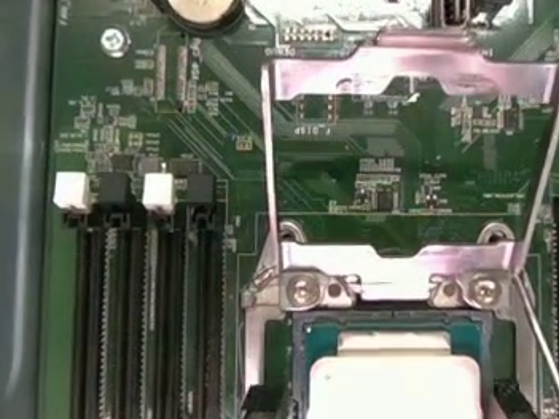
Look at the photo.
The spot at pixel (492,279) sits 160 mm from the camera.
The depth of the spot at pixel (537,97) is 163 mm.
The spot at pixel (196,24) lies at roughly 166 mm from the camera.
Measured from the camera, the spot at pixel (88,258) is 169 mm away.
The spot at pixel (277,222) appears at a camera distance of 167 mm.
